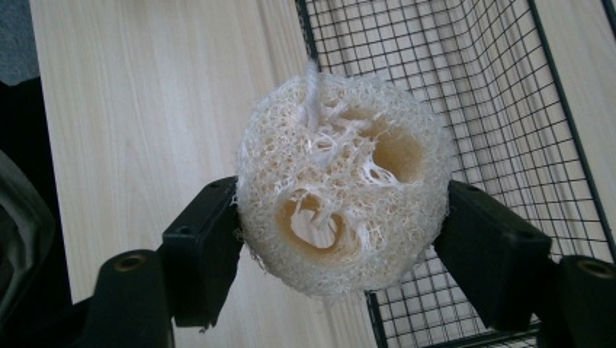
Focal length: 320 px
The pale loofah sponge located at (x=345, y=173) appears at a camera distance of 7 cm.
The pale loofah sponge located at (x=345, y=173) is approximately 5 cm in width.
